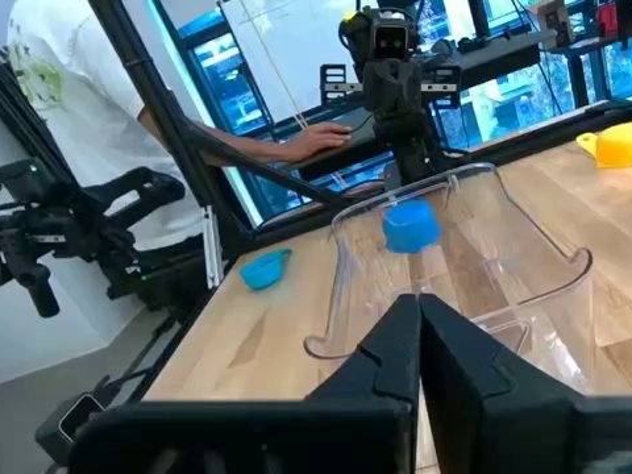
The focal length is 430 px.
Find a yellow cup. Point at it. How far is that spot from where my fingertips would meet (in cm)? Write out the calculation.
Where the fingertips would meet: pixel (422, 310), depth ≈ 10.9 cm
Yellow cup: pixel (623, 146), depth ≈ 55.1 cm
Forward = object depth − fingertip depth = 55.1 − 10.9 = 44.2 cm
Right of the fingertips ≈ 30.3 cm
Down from the fingertips ≈ -13.6 cm
Straight-line distance = √(forward² + right² + down²) = √(44.2² + 30.3² + (-13.6)²) = 55.3 cm
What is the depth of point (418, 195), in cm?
72.9
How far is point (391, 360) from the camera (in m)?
0.070
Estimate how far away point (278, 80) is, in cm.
322.3
